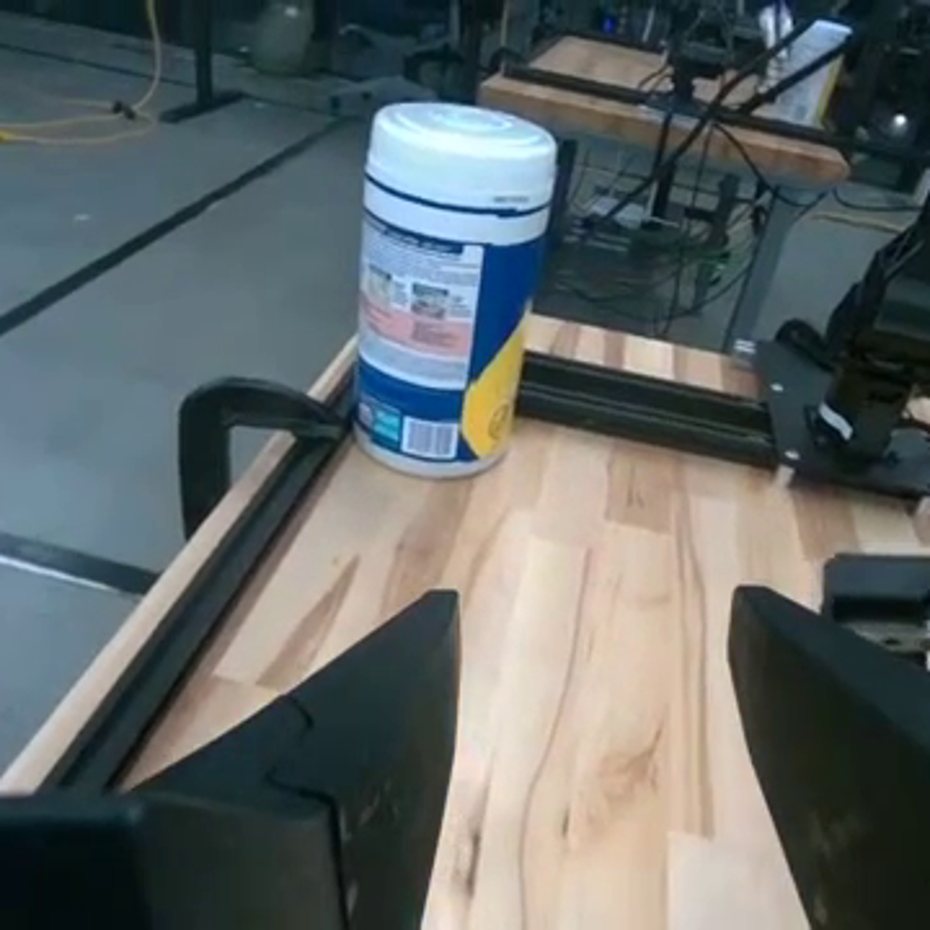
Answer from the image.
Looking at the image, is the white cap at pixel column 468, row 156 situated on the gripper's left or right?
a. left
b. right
a. left

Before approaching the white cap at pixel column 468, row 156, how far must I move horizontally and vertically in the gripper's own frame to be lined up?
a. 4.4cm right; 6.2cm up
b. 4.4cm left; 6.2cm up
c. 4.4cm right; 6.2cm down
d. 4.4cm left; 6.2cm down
b. 4.4cm left; 6.2cm up

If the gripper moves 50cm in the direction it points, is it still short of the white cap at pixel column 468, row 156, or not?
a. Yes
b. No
b. No

